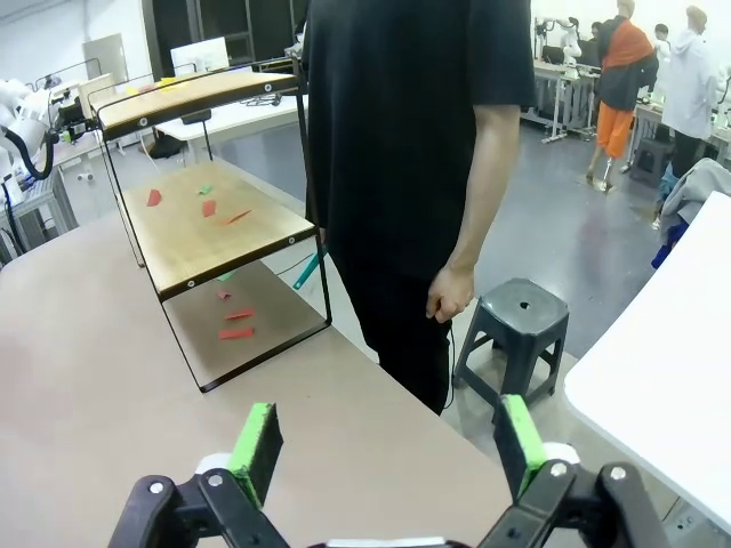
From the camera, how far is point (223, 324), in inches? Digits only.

23.7

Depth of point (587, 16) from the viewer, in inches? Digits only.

132.8

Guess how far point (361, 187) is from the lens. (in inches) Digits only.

24.7

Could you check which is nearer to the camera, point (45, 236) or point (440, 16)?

point (440, 16)

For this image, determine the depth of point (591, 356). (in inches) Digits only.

19.7

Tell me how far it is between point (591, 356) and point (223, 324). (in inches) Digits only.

21.2

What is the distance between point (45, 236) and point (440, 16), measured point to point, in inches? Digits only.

102.2

